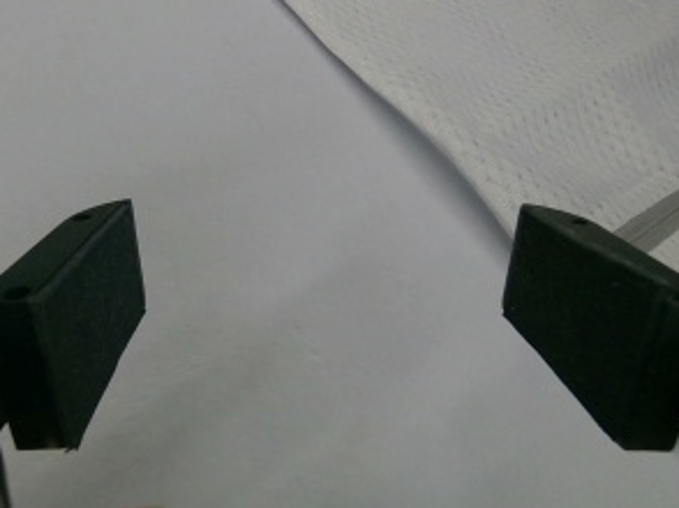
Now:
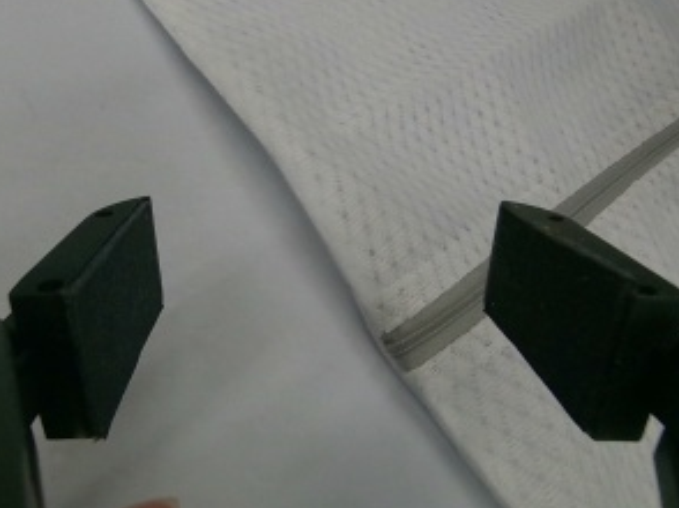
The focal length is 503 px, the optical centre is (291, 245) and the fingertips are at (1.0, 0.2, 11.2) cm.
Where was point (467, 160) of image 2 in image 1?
[594, 153]
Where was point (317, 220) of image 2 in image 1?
[486, 193]
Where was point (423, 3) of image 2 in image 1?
[538, 36]
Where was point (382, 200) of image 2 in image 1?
[535, 177]
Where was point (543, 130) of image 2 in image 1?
[659, 129]
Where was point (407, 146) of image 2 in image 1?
[543, 142]
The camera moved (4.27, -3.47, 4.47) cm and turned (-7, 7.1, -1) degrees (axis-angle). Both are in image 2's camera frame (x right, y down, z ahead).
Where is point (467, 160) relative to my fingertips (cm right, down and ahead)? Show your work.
In image 1: (594, 153)
Lens distortion: small
Corrected for the turn = (594, 153) rotated by (7, -7.1, 1) degrees = (524, 100)
Disparity in y = 100 - 160 = -60 px
Pixels from centre = 100 - 245 = -145 px
Depth = (focal length · move down - pixels from centre · move ahead) / disparity = (503 · (-3.47) - (-145) · 4.47) / (-60) = (-1745.41 - (-648.15)) / (-60) = -1097.26 / (-60) = 18.3 cm
Right of the camera = (x - centre x) · depth / focal length = (467 - 291) · 18.3 / 503 = 6.4 cm
Down from the camera = (y - centre y) · depth / focal length = (160 - 245) · 18.3 / 503 = -3.1 cm
Offset = (right, down, depth) - fingertips = (6.4, -3.1, 18.3) - (1.0, 0.2, 11.2) = (5.4, -3.3, 7.1) cm
Between the fingers? no
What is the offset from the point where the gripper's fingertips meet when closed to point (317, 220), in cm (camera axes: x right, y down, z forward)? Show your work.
In image 1: (486, 193)
Lens distortion: small
Corrected for the turn = (486, 193) rotated by (7, -7.1, 1) degrees = (422, 136)
Disparity in x = 422 - 317 = 105 px
Pixels from centre = 422 - 291 = 131 px
Depth = (focal length · move right - pixels from centre · move ahead) / disparity = (503 · 4.27 - 131 · 4.47) / 105 = (2147.81 - 585.57) / 105 = 1562.24 / 105 = 14.9 cm
Right of the camera = (x - centre x) · depth / focal length = (317 - 291) · 14.9 / 503 = 0.8 cm
Down from the camera = (y - centre y) · depth / focal length = (220 - 245) · 14.9 / 503 = -0.7 cm
Offset = (right, down, depth) - fingertips = (0.8, -0.7, 14.9) - (1.0, 0.2, 11.2) = (-0.2, -0.9, 3.7) cm
Between the fingers? no
